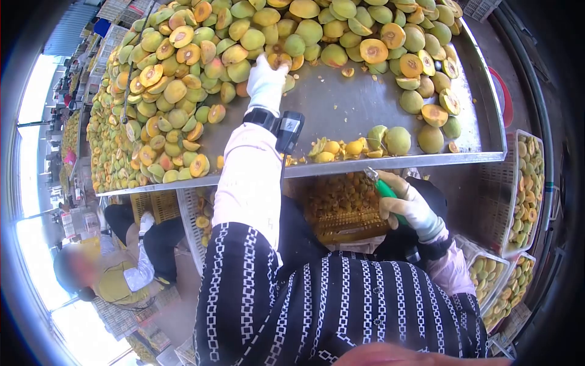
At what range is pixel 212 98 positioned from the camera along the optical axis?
486 mm

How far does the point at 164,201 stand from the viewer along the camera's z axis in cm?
94.7

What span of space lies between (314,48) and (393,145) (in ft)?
0.940

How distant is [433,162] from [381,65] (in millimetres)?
236

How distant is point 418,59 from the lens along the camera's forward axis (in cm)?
25.5

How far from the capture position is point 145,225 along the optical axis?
78.8cm

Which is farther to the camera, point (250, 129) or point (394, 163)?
point (394, 163)

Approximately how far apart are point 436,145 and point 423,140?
0.033 m

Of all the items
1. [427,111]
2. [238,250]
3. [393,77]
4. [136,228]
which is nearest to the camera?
[238,250]

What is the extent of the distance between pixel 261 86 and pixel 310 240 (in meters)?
0.373

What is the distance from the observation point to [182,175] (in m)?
0.477

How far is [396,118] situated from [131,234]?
1.527 meters

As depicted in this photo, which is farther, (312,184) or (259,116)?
(312,184)

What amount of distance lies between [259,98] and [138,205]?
1.292m

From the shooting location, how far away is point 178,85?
1.176 ft

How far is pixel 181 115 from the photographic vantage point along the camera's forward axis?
0.425m

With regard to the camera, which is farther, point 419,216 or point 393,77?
point 393,77

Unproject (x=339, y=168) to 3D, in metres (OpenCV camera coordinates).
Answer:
(0.093, -0.030, 0.343)

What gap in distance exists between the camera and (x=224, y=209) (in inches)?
8.82

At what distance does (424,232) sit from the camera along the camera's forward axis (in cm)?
27.2

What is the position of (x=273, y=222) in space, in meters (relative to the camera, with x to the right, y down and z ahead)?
(-0.023, 0.052, 0.247)

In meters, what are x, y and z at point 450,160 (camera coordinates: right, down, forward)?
(0.318, -0.046, 0.267)

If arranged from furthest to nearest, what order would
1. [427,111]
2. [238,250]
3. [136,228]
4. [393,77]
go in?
[136,228], [393,77], [427,111], [238,250]
